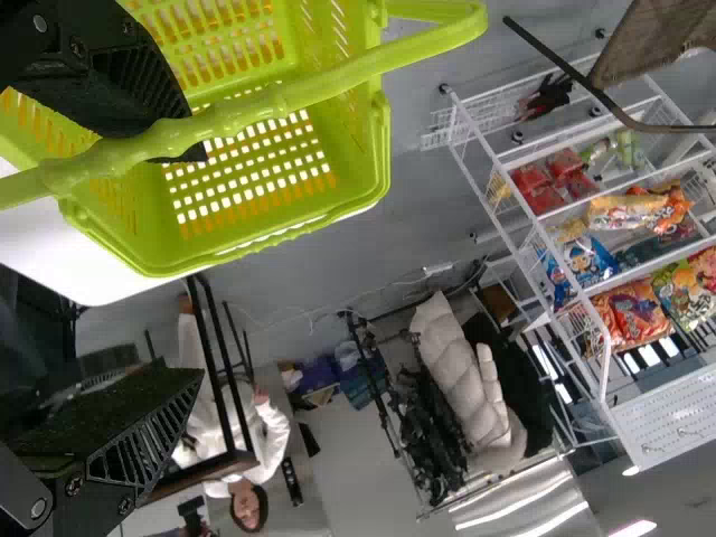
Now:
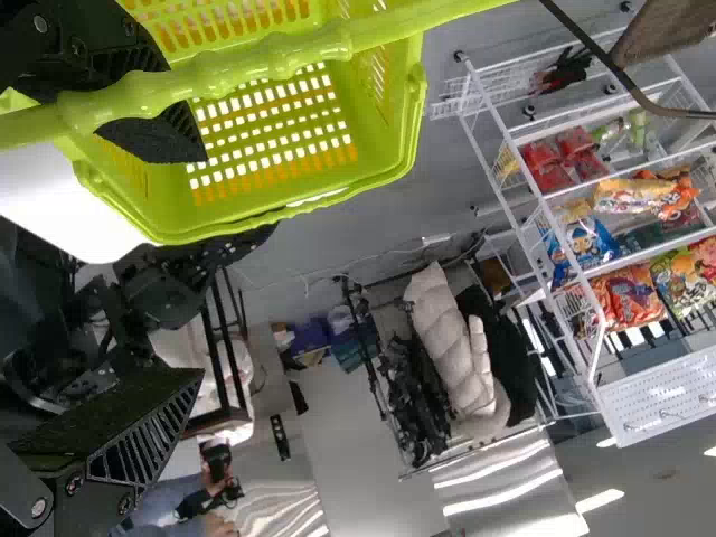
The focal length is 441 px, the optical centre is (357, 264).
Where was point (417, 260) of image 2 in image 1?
[421, 291]
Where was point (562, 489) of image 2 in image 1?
[590, 523]
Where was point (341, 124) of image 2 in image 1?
[320, 154]
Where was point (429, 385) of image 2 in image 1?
[441, 418]
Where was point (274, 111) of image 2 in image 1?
[255, 146]
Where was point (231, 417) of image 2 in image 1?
[237, 461]
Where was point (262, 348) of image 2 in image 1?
[269, 389]
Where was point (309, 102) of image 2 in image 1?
[288, 135]
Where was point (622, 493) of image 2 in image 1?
[654, 525]
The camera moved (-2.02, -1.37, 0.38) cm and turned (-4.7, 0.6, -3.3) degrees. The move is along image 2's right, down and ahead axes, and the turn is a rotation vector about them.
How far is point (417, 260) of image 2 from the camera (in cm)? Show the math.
Match in image 1: (421, 291)
Lens distortion: small
Corrected for the turn = (421, 291) rotated by (4.7, -0.6, 3.3) degrees = (416, 258)
Parallax in y = 258 - 260 = -2 px, too small to triangulate
Estimated depth ≈ 364.6 cm
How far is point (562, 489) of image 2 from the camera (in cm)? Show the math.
Match in image 1: (590, 523)
Lens distortion: small
Corrected for the turn = (590, 523) rotated by (4.7, -0.6, 3.3) degrees = (561, 487)
Parallax in y = 487 - 489 = -2 px, too small to triangulate
Estimated depth ≈ 343.0 cm
